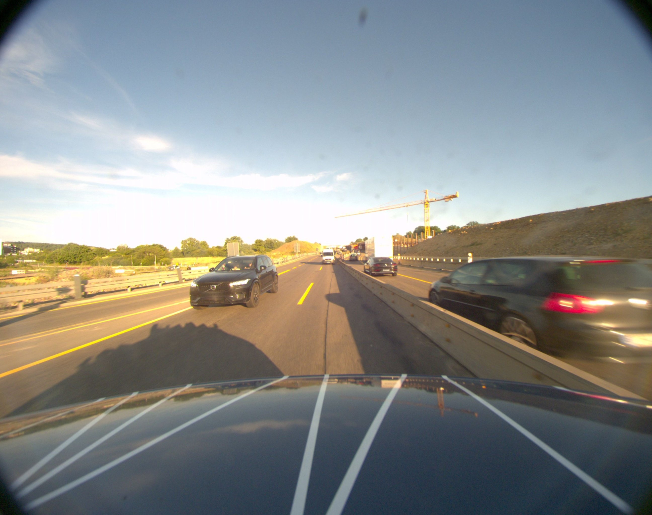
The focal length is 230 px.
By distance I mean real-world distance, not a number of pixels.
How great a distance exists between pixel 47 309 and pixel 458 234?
40.0 metres

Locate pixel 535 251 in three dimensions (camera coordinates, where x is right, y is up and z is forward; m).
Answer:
(16.80, 0.67, 18.45)

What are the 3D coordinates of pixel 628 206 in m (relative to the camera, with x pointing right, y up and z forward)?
(21.41, 3.83, 16.28)

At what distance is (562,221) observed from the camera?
778 inches

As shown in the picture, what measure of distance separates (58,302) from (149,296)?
360 centimetres

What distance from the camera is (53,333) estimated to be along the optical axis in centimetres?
594

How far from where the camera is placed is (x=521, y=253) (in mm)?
19280

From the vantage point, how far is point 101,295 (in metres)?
12.1

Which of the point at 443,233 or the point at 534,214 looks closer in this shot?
the point at 534,214

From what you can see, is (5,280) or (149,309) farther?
(5,280)

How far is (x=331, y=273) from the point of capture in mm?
20306

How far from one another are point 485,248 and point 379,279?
1707cm

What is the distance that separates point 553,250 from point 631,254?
184 inches

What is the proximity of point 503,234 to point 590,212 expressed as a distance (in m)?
6.81

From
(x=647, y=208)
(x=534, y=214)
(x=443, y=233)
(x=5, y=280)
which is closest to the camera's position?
(x=647, y=208)

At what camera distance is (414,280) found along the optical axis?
14.1 meters

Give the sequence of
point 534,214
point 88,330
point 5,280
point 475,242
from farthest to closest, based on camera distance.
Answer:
point 5,280
point 475,242
point 534,214
point 88,330

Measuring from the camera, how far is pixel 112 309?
874 centimetres

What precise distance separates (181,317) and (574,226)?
2708 cm

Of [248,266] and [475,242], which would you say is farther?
[475,242]

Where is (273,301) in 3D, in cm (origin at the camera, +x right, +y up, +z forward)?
(-213, -163, 910)

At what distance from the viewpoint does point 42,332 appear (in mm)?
6137

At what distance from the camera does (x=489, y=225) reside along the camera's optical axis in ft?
99.6
